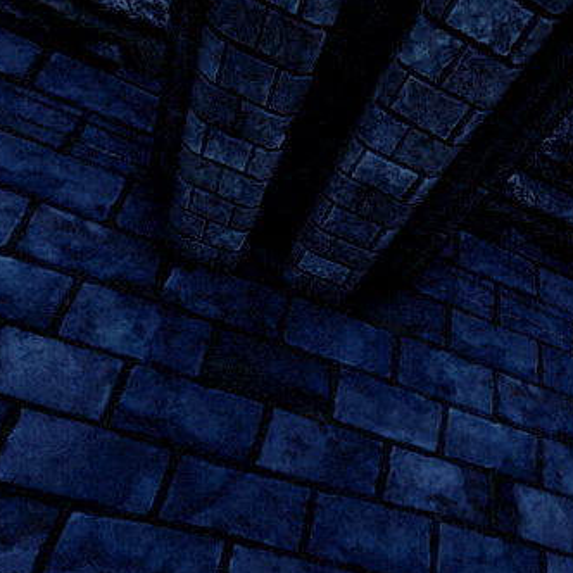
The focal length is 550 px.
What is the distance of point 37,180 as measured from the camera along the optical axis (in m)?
1.68

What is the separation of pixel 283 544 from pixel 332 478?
0.72 feet

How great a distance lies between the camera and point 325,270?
1612 mm

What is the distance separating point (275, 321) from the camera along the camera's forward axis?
1.67 metres

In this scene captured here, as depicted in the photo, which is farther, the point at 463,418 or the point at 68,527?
the point at 463,418

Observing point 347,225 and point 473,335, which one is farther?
point 473,335

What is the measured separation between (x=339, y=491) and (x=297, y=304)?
0.58 metres

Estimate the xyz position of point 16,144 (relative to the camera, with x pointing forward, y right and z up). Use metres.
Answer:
(1.73, -0.75, 0.38)

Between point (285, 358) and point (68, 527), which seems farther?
point (285, 358)

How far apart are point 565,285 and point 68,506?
1925 mm

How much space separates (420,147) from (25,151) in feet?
3.75

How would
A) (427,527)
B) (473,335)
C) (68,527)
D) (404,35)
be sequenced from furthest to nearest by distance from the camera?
(473,335) > (427,527) > (68,527) > (404,35)

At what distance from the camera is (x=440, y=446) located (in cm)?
160

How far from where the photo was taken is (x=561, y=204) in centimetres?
198

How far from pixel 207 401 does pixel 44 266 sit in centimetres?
55

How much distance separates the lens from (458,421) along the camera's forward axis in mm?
1666

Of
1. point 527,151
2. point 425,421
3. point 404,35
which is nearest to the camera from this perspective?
point 404,35

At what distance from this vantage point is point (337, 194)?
138 centimetres

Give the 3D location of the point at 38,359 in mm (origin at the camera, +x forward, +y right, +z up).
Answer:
(1414, -595, -190)

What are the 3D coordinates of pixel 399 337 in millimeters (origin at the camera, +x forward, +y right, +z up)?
(1771, 377, -173)

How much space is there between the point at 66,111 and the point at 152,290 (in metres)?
0.65

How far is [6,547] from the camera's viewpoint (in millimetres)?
1179

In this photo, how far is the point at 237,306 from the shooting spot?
1.66 m
